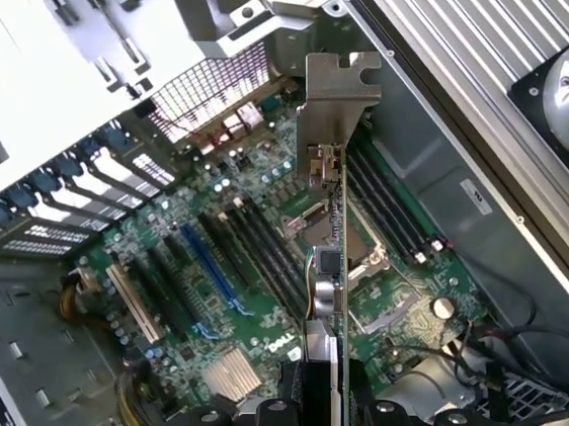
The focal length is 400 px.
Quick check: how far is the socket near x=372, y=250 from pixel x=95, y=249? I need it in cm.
About 28.2 cm.
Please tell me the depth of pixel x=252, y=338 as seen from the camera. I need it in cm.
About 38.6 cm.
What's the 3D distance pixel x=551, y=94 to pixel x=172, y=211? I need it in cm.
About 41.7 cm.
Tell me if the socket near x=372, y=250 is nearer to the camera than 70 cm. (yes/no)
Yes.
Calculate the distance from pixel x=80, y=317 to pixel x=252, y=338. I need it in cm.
About 15.8 cm.
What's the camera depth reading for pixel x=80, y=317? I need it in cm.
About 35.4 cm.
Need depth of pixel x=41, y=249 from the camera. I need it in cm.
About 35.7 cm.
